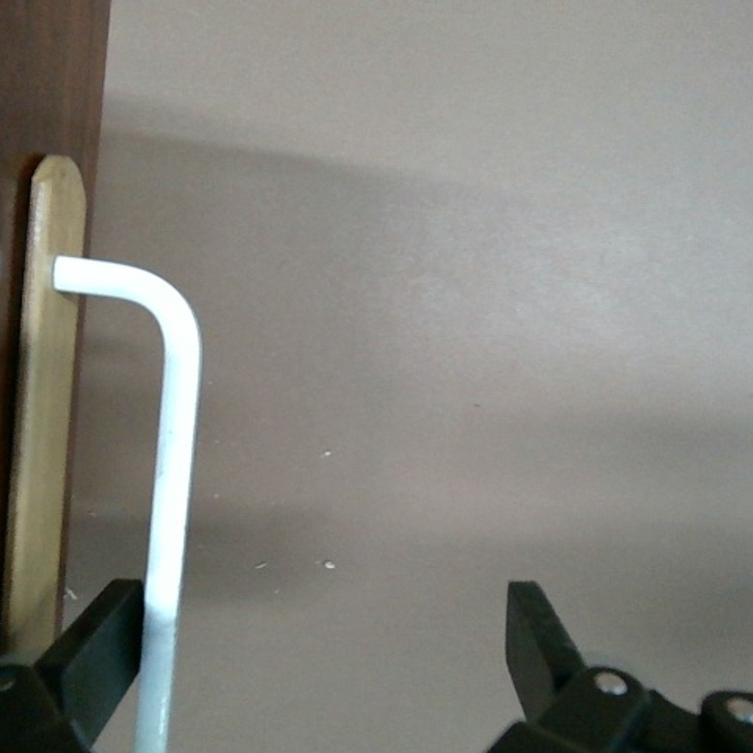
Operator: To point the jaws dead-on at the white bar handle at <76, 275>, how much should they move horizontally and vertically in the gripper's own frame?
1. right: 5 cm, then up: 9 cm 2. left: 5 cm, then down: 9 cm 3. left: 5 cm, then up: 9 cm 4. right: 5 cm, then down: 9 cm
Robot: 3. left: 5 cm, then up: 9 cm
